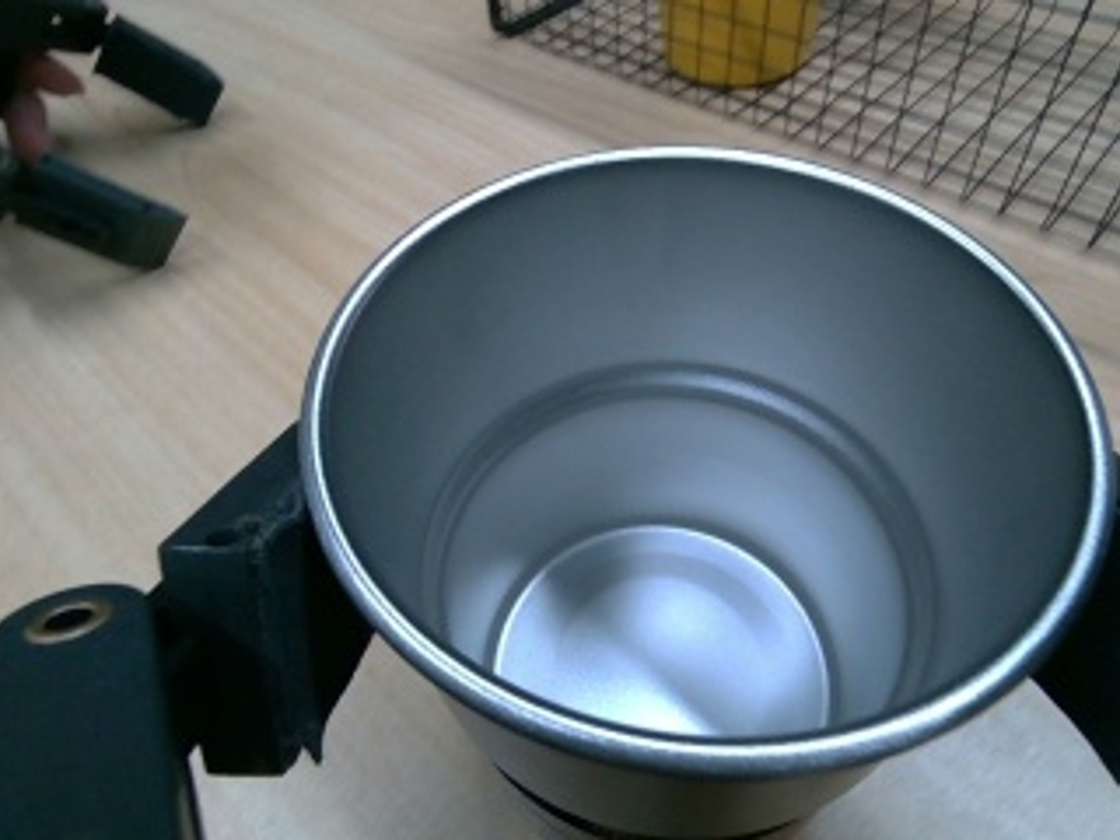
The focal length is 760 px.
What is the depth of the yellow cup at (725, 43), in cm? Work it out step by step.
Real size ~ 5.5 cm
Endpoints: (666, 43), (810, 43)
Size in the image = 810 - 666 = 144 px
Distance from the camera = focal length * real size / size in the image = 760 * 5.5 / 144 = 29.0 cm
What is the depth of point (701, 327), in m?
0.10
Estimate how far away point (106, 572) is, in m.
0.17
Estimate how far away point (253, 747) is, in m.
0.07
